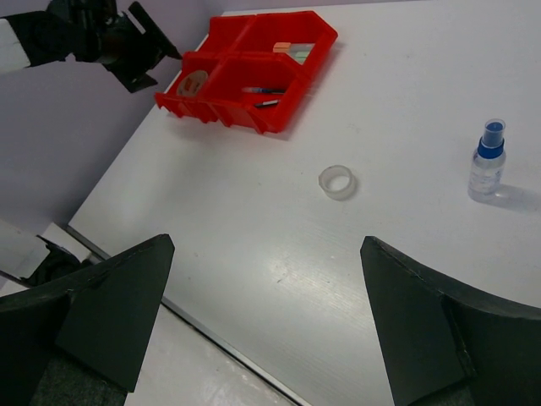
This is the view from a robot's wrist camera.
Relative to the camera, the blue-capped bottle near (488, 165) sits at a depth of 34.9 cm.
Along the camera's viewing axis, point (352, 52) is 63.4 cm out.
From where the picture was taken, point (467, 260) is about 38.7 cm away.
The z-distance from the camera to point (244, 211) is 55.8 cm.
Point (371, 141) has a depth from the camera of 52.0 cm.
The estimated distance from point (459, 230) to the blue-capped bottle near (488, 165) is 9.4 cm.
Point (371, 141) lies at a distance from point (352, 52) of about 22.4 cm.
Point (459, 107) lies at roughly 48.5 cm from the camera.
